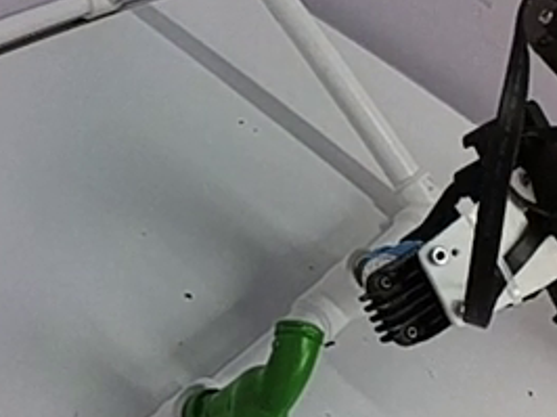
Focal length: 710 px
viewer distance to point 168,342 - 43.8 centimetres
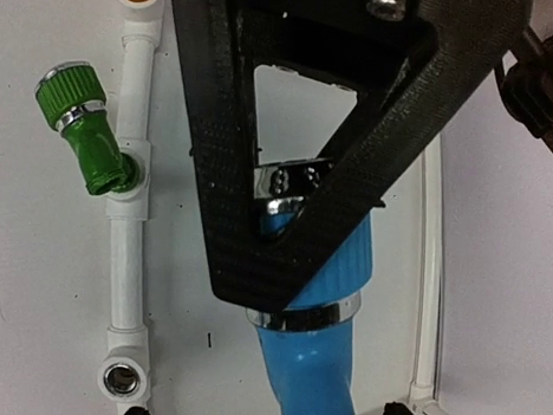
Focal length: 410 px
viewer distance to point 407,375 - 53.3 centimetres
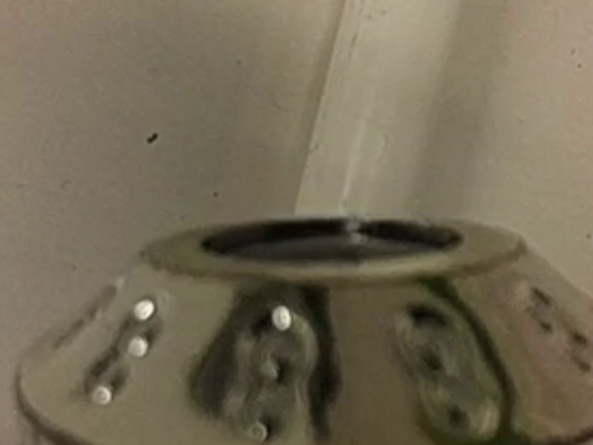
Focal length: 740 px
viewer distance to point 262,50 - 15.7 centimetres
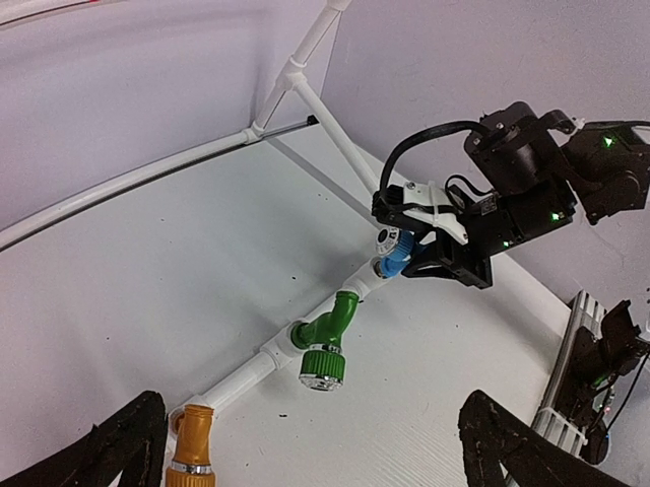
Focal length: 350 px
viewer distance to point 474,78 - 55.2 centimetres
